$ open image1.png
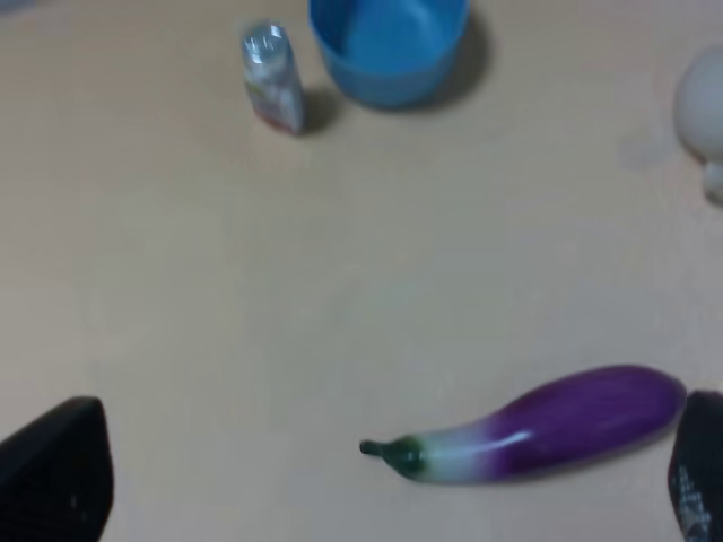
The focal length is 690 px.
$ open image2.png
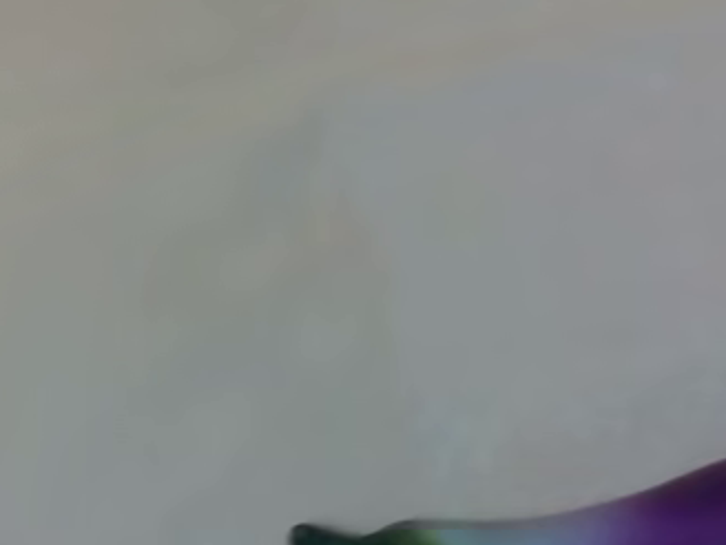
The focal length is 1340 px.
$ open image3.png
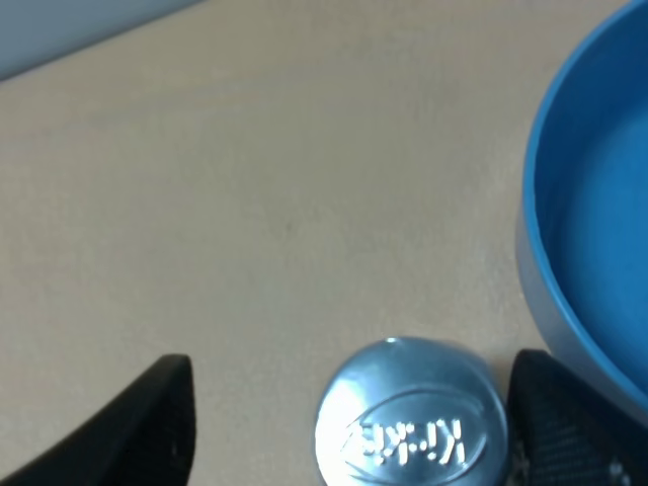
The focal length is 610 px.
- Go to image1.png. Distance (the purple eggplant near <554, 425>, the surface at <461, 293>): 4 inches
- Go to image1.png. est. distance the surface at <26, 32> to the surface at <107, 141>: 6 inches
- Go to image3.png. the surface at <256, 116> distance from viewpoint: 9 inches
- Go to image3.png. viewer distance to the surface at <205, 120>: 9 inches
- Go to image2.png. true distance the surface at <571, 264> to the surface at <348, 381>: 3 inches
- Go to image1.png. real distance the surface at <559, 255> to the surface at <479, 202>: 3 inches
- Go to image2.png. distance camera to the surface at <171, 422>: 14 inches
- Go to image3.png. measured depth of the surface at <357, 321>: 8 inches
